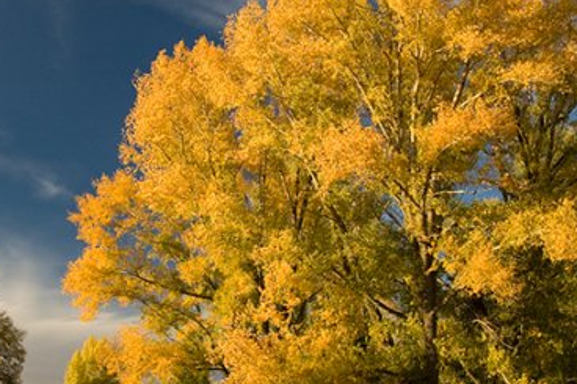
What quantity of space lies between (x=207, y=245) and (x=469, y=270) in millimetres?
7499

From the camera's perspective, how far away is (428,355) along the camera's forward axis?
18.9 m

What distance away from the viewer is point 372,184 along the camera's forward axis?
18931mm

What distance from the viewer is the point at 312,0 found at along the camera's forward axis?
19519 mm

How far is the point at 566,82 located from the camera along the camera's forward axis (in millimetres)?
20558

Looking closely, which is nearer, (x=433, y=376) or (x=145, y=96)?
(x=433, y=376)

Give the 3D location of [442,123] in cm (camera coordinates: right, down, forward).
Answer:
(300, -138, 1634)

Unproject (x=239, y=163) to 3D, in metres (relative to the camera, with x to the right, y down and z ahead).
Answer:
(-1.47, -0.82, 22.97)

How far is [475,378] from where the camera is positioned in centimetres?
1879

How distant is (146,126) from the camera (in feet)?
73.6

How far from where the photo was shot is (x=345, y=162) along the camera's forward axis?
1668 centimetres

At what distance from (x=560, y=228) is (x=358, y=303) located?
527 cm

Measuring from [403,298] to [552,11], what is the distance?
25.6 feet

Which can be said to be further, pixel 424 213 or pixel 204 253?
pixel 204 253

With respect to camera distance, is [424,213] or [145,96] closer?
[424,213]

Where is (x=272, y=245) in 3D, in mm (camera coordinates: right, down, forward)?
(-429, 1241, 18662)

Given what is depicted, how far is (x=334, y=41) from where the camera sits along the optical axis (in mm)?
18877

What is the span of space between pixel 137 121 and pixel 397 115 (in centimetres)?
780

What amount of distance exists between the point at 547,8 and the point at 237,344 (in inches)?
426

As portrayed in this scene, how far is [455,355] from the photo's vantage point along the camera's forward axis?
18.4 meters

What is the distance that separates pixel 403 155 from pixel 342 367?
487cm
